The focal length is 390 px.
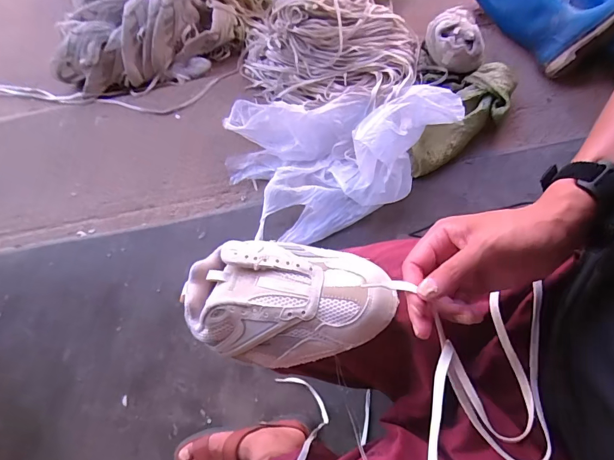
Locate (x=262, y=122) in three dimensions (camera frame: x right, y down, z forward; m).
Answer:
(-0.099, -0.240, 0.907)

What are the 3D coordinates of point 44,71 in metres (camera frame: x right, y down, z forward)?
(-0.686, -0.415, 1.098)

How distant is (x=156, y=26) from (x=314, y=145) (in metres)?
0.51

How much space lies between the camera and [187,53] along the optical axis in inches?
42.36

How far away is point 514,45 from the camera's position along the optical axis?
0.94 meters

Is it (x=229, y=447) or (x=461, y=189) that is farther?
(x=461, y=189)

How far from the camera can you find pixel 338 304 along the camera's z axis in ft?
1.24

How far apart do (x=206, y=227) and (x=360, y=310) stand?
2.077 feet

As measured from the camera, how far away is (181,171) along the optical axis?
98.3 cm

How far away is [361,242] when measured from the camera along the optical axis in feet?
2.89

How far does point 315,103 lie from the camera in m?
0.97

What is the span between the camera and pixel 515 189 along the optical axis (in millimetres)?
867

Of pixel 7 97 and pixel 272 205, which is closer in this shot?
pixel 272 205

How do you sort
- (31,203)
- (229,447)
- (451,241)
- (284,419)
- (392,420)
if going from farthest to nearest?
(31,203) → (284,419) → (229,447) → (392,420) → (451,241)

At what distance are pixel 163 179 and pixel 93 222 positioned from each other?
0.616 ft

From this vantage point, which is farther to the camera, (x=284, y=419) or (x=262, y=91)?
(x=262, y=91)

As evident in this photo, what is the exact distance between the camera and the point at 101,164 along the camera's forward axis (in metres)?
1.00

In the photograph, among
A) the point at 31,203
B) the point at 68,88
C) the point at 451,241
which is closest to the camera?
the point at 451,241

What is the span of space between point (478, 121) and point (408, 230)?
0.28 m

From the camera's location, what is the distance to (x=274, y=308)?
1.250 feet

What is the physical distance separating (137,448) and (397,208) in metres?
0.73

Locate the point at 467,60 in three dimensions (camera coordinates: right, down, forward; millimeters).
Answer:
(367, -385, 898)

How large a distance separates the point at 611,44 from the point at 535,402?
0.83 meters
